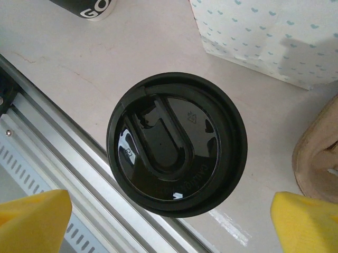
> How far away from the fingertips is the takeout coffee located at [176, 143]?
I estimate 1.2 in.
